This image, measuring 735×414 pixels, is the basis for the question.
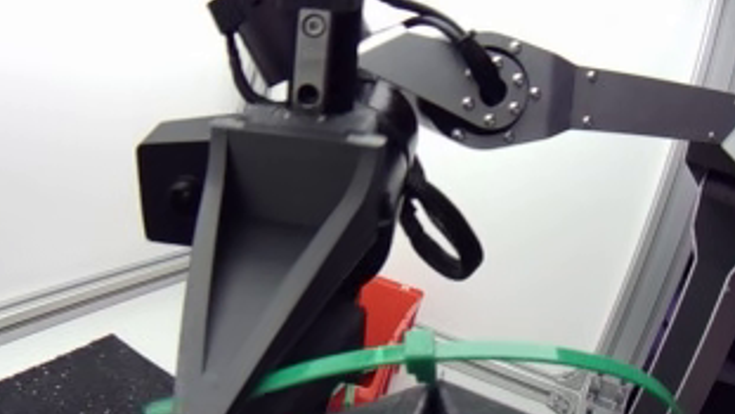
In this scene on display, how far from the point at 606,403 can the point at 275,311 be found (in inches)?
30.08

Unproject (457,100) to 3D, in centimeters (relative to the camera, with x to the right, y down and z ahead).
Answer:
(3.9, -4.7, 23.0)

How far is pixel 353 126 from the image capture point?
0.519 ft

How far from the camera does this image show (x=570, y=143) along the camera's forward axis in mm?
767

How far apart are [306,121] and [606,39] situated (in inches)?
28.44

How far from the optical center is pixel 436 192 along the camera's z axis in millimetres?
230

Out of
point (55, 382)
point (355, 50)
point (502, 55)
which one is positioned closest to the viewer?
point (355, 50)

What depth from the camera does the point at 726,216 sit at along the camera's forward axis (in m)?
0.315

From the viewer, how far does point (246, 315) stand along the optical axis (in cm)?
12.5

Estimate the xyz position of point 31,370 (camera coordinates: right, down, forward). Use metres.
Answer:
(-0.396, 0.177, 0.515)

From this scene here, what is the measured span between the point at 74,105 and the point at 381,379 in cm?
52.9

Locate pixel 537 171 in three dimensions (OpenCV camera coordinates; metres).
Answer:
(0.259, -0.057, 0.792)

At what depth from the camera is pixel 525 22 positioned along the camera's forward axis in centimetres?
77.4

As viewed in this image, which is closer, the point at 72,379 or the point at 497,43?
the point at 497,43

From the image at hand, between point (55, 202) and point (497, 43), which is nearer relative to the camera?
point (497, 43)

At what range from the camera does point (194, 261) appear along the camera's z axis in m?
0.130

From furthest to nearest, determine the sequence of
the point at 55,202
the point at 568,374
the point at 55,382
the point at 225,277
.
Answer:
the point at 568,374 → the point at 55,202 → the point at 55,382 → the point at 225,277

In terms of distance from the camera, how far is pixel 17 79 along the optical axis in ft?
1.749

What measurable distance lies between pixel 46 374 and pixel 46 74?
35.6 centimetres

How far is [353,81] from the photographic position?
158mm

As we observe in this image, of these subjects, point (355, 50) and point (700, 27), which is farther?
point (700, 27)

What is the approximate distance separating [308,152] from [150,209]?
3.39 inches

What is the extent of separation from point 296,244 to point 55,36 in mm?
602
